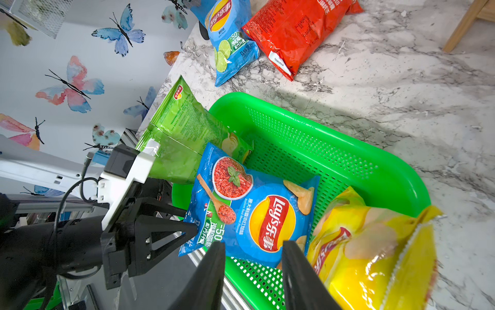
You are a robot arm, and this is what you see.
So to get the green basket near 299,150 to the yellow bag near 372,255, are we moving it closer to the camera or farther from the camera?
a) farther
b) closer
=> b
Does the yellow bag near 372,255 need to be pushed right or left to be horizontally centred in the photo?
a) left
b) right
=> a
Which horizontal direction does the green basket near 299,150 take toward the green bag near 183,127 in this image, right or left?
a) left
b) right
=> a
